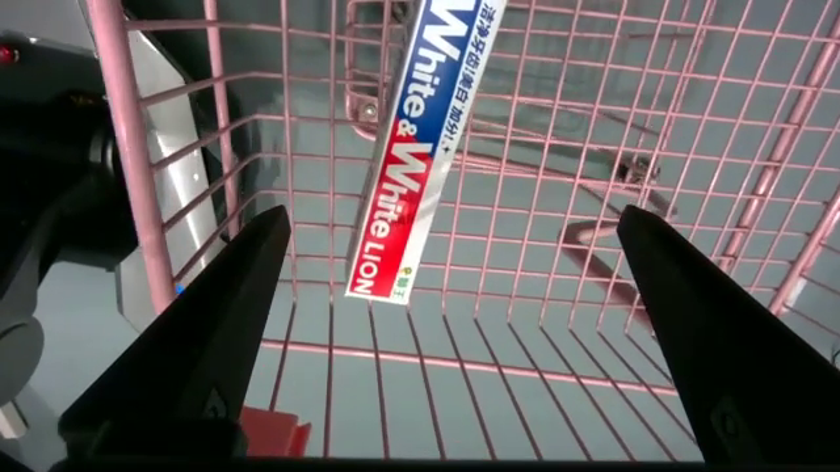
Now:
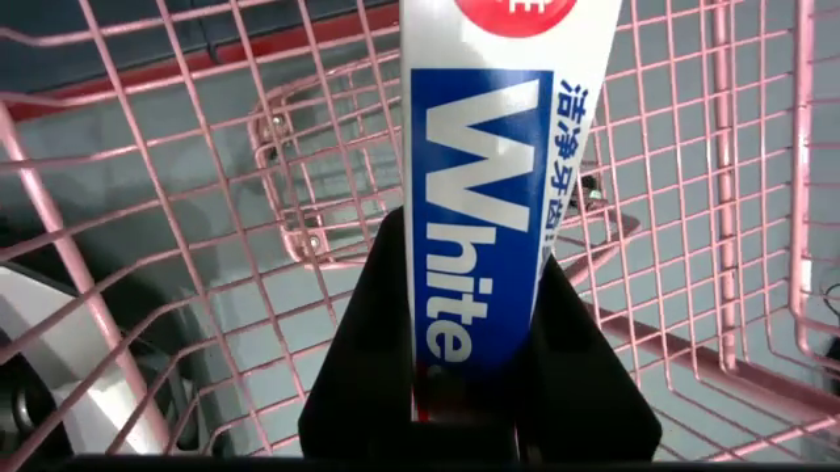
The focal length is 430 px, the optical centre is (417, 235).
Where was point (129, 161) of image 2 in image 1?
out of view
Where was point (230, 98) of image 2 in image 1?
out of view
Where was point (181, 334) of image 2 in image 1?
[249, 145]
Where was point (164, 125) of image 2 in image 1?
out of view
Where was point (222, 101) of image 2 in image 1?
out of view
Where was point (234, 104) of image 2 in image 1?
out of view
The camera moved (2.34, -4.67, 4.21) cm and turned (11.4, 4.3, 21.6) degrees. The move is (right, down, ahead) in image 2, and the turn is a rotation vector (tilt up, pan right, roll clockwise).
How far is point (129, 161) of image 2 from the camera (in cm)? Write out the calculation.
In image 1: out of view, so can't triangulate
Depth ≈ 68.9 cm
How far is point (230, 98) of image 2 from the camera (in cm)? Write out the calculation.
In image 1: out of view, so can't triangulate
Depth ≈ 69.7 cm
